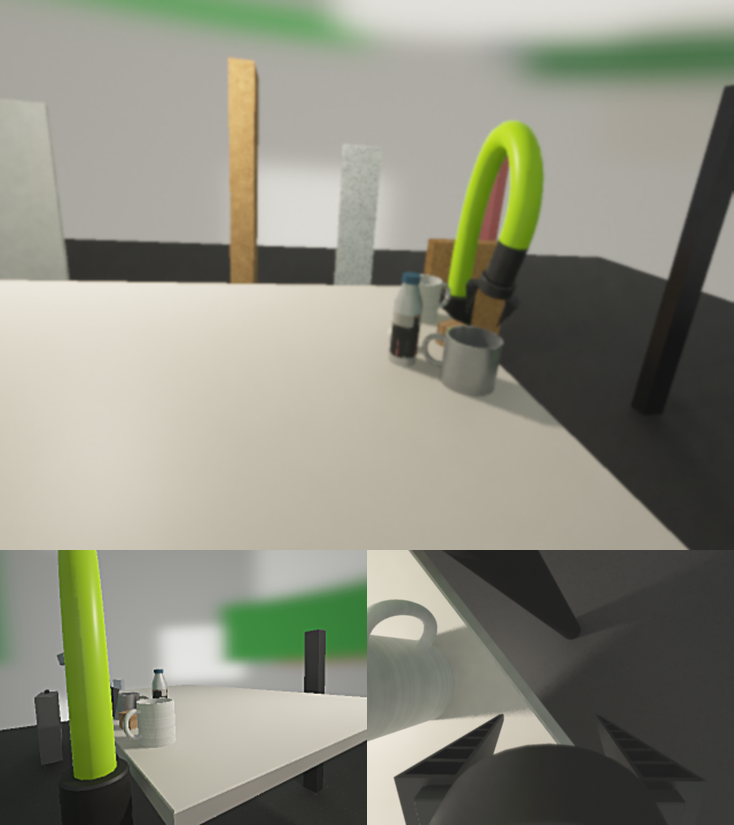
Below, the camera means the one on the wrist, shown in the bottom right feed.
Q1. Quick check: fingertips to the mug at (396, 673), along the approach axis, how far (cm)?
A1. 0.9 cm

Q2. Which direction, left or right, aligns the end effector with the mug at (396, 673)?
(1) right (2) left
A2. 2

